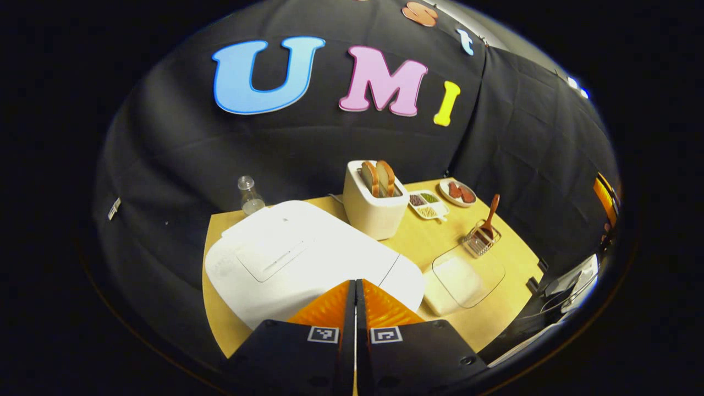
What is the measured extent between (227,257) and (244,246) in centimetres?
3.4

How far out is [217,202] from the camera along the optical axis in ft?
1.617

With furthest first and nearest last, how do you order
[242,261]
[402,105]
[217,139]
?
[402,105] > [217,139] > [242,261]

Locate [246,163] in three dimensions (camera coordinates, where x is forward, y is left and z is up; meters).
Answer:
(0.466, 0.335, 0.138)

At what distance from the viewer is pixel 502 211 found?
2.941 feet

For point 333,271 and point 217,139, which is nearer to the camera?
point 333,271

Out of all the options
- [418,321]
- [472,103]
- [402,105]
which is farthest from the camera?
[472,103]

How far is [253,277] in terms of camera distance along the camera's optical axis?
0.175 meters

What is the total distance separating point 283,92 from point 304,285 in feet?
1.711

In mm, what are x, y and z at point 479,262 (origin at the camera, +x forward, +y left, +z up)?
(447, -425, -231)

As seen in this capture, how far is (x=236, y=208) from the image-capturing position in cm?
54.8

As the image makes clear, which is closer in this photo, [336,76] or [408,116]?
[336,76]

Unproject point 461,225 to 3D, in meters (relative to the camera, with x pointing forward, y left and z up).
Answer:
(0.602, -0.432, -0.107)

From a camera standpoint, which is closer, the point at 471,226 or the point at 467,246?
the point at 467,246

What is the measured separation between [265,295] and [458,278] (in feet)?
1.563

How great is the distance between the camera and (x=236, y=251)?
0.202 meters

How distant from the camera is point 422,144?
28.06 inches

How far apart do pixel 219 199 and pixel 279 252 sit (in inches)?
18.31

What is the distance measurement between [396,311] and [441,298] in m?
0.326

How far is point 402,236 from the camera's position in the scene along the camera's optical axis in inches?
21.07

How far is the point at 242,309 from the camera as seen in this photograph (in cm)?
13.3

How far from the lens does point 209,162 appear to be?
392 millimetres

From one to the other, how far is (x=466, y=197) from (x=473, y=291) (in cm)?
52.9
